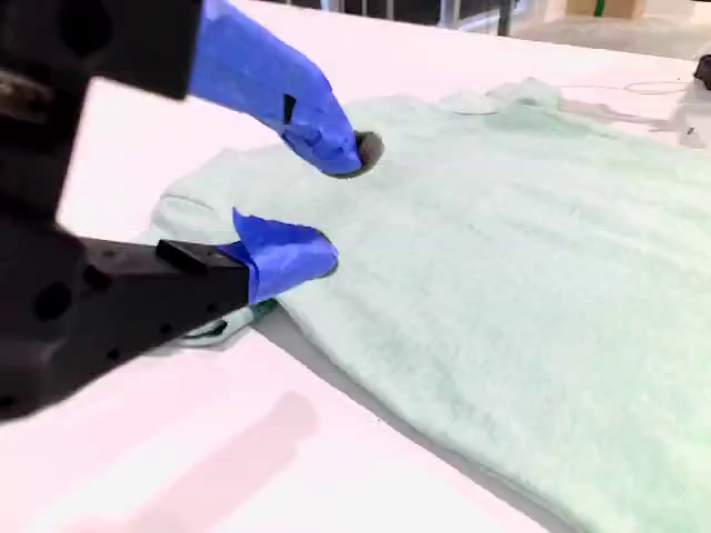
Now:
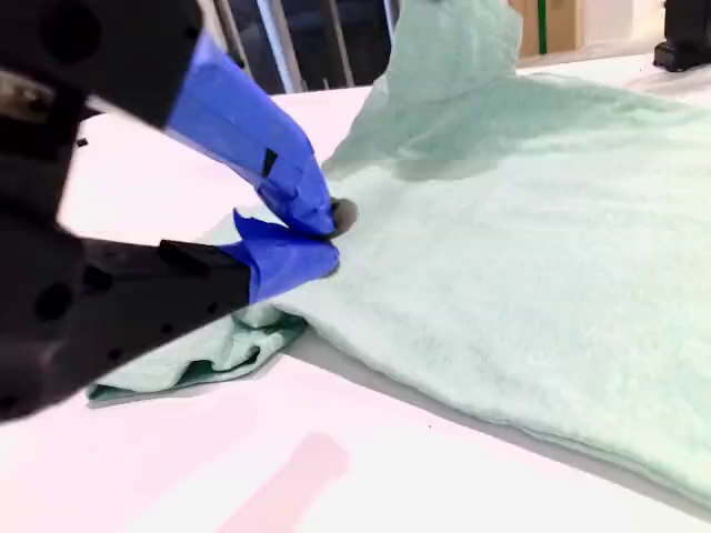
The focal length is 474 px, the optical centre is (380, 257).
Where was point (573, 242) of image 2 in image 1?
[556, 266]
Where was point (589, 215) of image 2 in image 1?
[577, 239]
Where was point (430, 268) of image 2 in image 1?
[412, 265]
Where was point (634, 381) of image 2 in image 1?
[581, 428]
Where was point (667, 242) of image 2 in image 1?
[643, 285]
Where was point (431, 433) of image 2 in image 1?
[380, 444]
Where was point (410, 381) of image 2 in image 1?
[370, 386]
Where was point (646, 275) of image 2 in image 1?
[616, 317]
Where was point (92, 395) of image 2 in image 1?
hidden
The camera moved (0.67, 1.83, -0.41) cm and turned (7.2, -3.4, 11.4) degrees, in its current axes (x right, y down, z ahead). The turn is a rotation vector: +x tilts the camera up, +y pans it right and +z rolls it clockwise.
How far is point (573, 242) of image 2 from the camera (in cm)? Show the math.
In image 1: (556, 266)
Lens distortion: small
Corrected for the turn = (556, 266) rotated by (-7.2, 3.4, -11.4) degrees = (594, 288)
Shift in y = 288 − 242 = 46 px
Pixels from centre = 288 − 257 = 31 px
Depth = (focal length × move down − pixels from centre × move ahead) / shift = (474 × 1.83 − 31 × (-0.41)) / 46 = (867.42 − (-12.71)) / 46 = 880.13 / 46 = 19.1 cm
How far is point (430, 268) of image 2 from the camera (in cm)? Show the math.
In image 1: (412, 265)
Lens distortion: small
Corrected for the turn = (412, 265) rotated by (-7.2, 3.4, -11.4) degrees = (448, 315)
Shift in y = 315 − 268 = 47 px
Pixels from centre = 315 − 257 = 58 px
Depth = (focal length × move down − pixels from centre × move ahead) / shift = (474 × 1.83 − 58 × (-0.41)) / 47 = (867.42 − (-23.78)) / 47 = 891.2 / 47 = 19.0 cm
